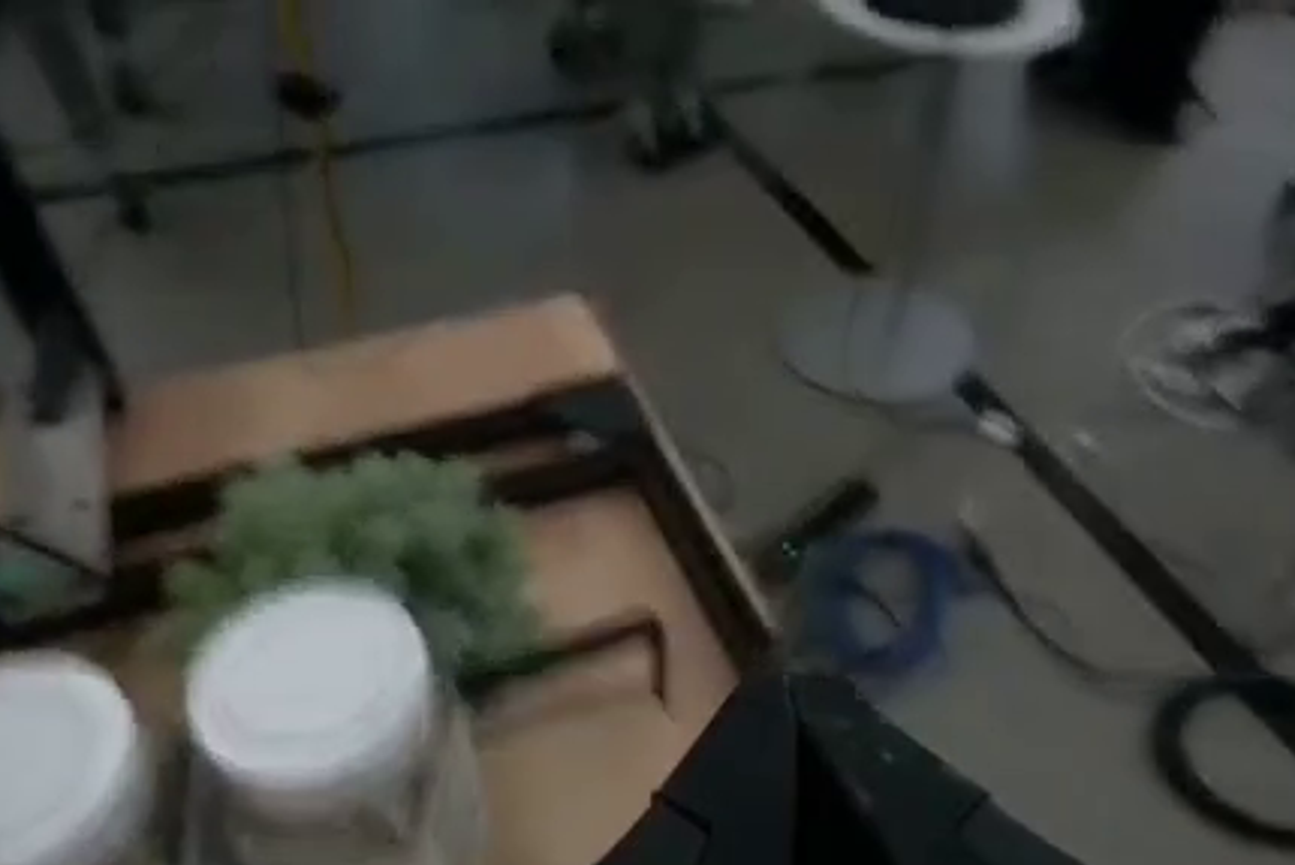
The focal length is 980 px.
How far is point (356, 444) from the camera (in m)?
0.565
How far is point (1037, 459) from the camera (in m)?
1.748
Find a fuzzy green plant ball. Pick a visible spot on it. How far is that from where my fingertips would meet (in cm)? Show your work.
Where the fingertips would meet: pixel (792, 714), depth ≈ 10.9 cm
Fuzzy green plant ball: pixel (353, 544), depth ≈ 36.2 cm
Ahead = object depth - fingertip depth = 36.2 - 10.9 = 25.3 cm
Right of the fingertips ≈ -13.7 cm
Down from the fingertips ≈ -2.0 cm
Distance = √(ahead² + right² + down²) = √(25.3² + (-13.7)² + (-2.0)²) = 28.8 cm
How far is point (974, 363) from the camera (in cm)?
192.2
